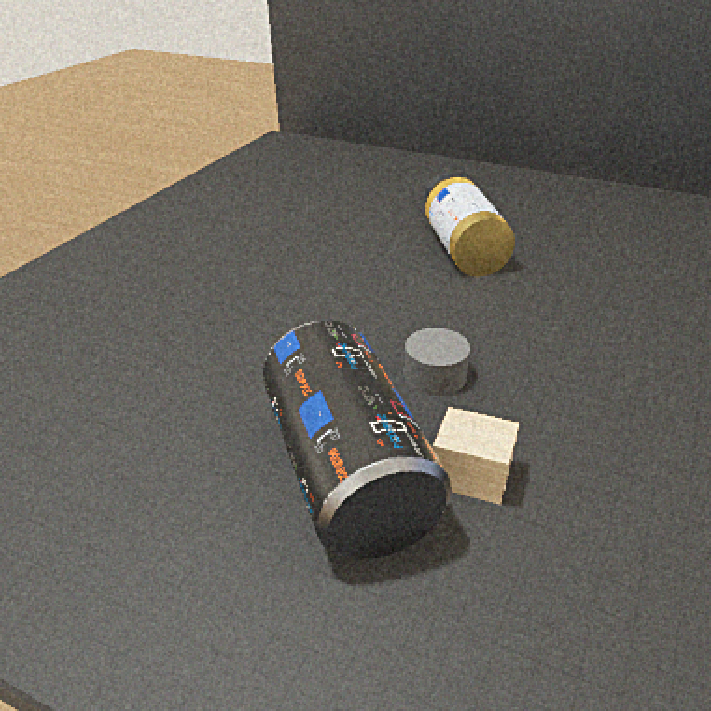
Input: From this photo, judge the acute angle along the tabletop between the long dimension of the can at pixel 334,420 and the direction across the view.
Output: about 72°
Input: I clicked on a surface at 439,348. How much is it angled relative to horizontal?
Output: about 0°
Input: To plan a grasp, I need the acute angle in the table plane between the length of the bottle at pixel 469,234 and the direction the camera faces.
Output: about 9°
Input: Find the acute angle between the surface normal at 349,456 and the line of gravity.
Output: about 24°
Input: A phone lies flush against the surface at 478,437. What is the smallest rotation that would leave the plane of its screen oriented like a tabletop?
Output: about 0°
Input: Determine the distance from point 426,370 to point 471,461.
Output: about 87 millimeters
